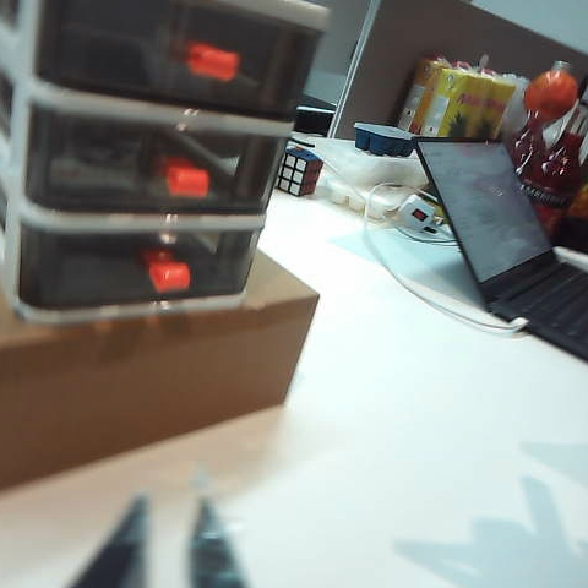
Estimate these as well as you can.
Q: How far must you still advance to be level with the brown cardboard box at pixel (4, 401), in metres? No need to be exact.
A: Approx. 0.14 m.
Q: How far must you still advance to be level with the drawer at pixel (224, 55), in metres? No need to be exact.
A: Approx. 0.21 m.
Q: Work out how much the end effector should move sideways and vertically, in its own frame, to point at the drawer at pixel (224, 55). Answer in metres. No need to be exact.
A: Right: 0.01 m, up: 0.05 m.
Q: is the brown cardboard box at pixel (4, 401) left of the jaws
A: Yes.
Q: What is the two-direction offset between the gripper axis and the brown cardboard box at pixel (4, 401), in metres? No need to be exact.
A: Left: 0.10 m, down: 0.09 m.
